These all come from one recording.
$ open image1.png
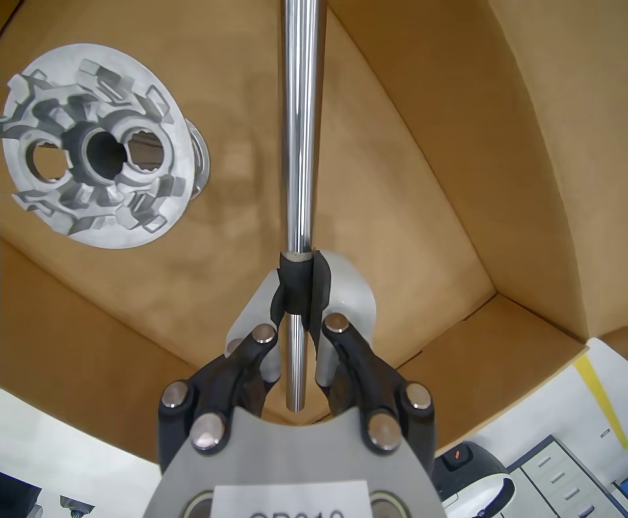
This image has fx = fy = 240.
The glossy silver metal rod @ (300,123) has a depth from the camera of 8.0 cm.
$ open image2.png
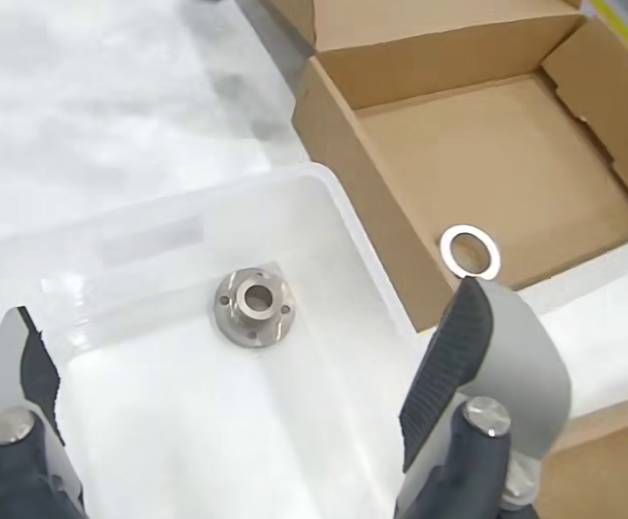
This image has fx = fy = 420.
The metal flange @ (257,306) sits 28.3 cm from the camera.
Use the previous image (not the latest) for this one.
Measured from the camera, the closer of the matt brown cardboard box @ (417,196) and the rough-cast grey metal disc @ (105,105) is the rough-cast grey metal disc.
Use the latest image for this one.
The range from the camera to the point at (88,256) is 26.5 cm.
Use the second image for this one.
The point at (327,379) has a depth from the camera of 28.5 cm.
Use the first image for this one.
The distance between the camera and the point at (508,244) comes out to 12.7 cm.
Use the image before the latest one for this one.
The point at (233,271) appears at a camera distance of 14.1 cm.
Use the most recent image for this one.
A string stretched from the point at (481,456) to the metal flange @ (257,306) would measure 22.5 cm.
